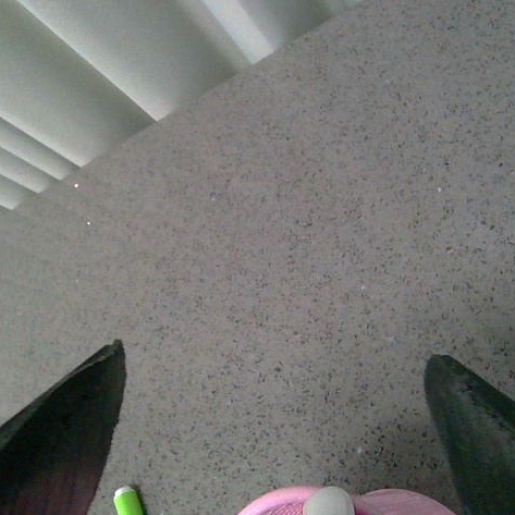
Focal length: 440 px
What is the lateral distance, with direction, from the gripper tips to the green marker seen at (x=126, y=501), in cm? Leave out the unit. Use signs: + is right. -8.5
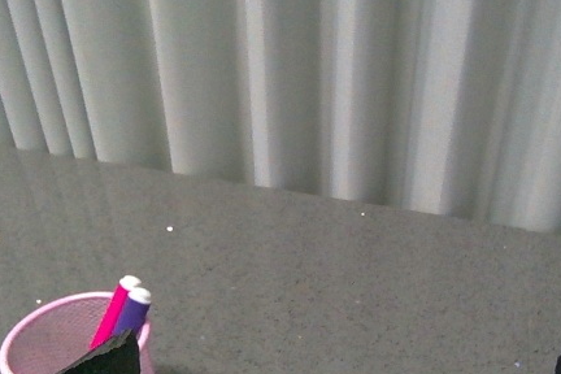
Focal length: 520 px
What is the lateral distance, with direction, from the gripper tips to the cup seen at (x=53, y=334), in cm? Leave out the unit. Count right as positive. -18.0
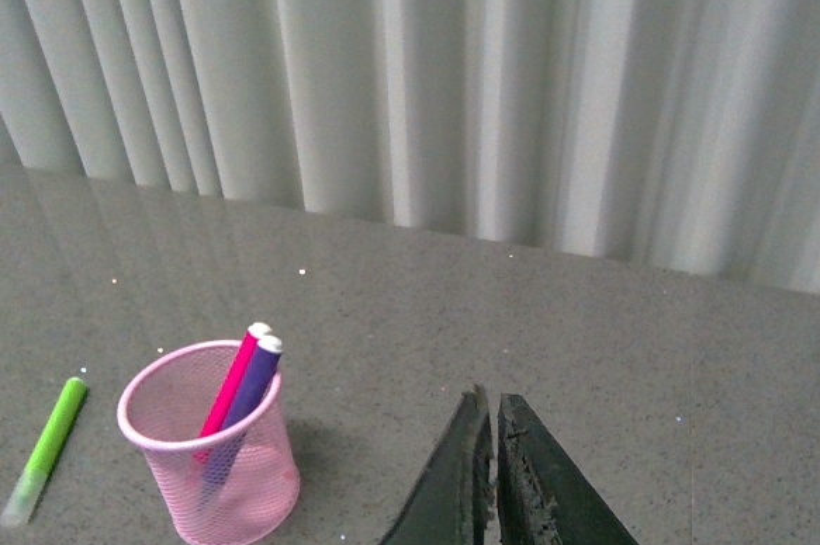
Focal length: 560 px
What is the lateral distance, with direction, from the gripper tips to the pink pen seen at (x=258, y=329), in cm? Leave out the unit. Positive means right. -12.3
